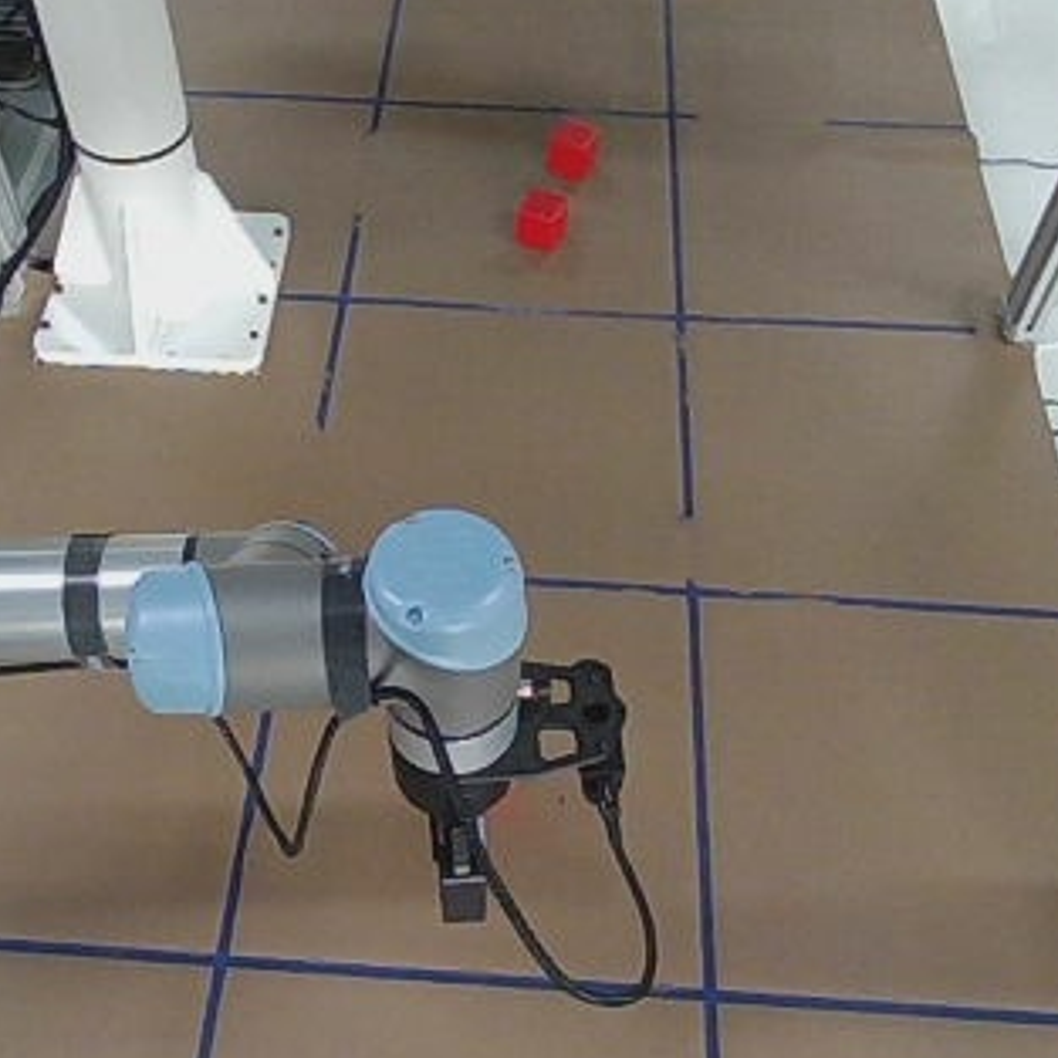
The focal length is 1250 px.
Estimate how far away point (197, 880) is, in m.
1.065
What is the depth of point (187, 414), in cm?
137.5
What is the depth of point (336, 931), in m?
1.038
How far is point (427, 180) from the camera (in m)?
1.619
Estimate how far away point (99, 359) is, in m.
1.411
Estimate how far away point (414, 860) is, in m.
1.072
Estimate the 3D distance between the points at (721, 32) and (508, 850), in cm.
133.5
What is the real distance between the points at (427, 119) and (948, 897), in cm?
120.2
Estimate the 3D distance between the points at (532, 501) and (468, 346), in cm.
24.5
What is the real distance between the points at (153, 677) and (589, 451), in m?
0.828
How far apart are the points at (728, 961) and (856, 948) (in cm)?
10.7
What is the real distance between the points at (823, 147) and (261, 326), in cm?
79.6
